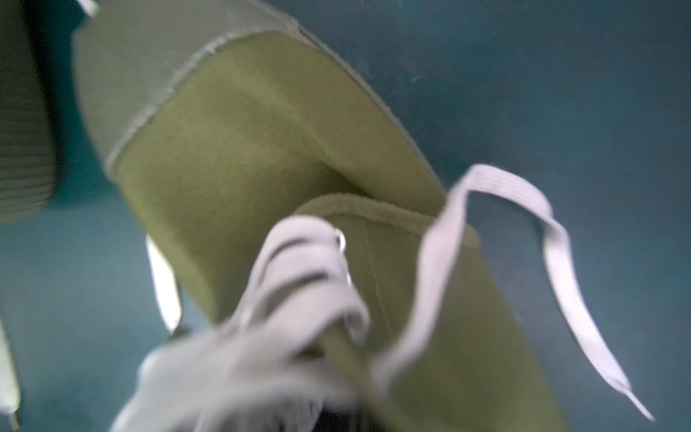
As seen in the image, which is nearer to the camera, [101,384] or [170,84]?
[170,84]

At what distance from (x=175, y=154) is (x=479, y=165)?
127mm

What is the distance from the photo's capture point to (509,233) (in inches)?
4.99

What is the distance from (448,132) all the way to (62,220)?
0.226 m

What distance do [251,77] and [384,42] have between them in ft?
0.235

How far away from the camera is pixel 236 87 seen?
7.2 centimetres

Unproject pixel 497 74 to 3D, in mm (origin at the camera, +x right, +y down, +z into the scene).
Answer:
(72, -62, 112)

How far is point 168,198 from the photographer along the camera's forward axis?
0.081 m

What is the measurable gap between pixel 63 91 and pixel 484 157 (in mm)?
220

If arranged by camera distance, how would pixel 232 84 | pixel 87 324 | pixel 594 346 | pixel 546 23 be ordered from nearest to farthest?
pixel 232 84 → pixel 546 23 → pixel 594 346 → pixel 87 324

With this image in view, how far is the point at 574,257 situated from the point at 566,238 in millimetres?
16

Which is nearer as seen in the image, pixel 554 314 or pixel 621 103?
pixel 621 103

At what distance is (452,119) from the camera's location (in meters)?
0.117

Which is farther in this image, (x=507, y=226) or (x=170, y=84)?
(x=507, y=226)

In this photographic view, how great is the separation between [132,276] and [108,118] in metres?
0.111

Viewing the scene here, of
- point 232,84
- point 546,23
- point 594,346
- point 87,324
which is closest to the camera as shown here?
point 232,84

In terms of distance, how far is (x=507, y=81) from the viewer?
112 millimetres

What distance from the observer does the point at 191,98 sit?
7.4 centimetres

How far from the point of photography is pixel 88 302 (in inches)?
6.27

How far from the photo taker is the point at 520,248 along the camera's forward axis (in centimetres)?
12.8

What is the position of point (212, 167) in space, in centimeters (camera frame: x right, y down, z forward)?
(-4.2, -1.4, 7.8)

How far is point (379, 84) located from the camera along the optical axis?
11.6cm

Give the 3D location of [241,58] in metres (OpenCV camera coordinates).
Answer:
(-0.030, -0.043, 0.071)
